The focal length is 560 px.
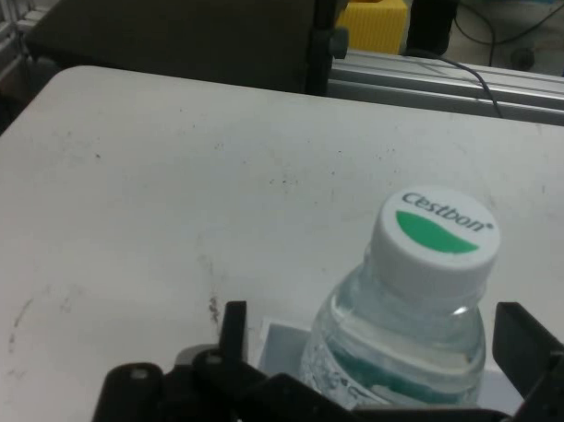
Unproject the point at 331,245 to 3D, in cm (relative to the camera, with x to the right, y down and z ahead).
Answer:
(3.5, 2.4, 39.3)

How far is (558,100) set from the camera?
0.673 meters

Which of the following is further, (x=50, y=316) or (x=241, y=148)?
(x=241, y=148)

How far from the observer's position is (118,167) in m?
0.443

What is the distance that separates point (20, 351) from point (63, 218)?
109 millimetres

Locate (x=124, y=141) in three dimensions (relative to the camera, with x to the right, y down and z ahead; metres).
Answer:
(-0.131, -0.058, 0.468)

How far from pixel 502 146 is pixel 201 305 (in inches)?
11.92

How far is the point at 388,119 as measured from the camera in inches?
20.15

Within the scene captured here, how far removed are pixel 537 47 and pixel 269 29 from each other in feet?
6.620

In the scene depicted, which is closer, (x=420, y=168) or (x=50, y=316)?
(x=50, y=316)

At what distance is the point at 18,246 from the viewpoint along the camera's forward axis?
378mm

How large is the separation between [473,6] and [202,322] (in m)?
2.619

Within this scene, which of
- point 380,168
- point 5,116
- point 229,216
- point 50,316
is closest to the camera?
point 50,316

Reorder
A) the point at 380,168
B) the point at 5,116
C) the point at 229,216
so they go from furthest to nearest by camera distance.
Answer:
the point at 5,116
the point at 380,168
the point at 229,216

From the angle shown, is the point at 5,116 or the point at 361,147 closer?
the point at 361,147

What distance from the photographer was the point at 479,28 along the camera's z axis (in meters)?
2.414

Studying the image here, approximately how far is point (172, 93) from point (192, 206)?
15.9 cm

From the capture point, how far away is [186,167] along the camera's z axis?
0.447 m

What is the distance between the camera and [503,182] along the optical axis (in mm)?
454

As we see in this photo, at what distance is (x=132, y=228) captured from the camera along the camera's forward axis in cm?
39.5

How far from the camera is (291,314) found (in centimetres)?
34.8

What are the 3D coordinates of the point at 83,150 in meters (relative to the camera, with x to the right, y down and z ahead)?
(-0.161, -0.049, 0.456)

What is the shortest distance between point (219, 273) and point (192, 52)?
339 millimetres
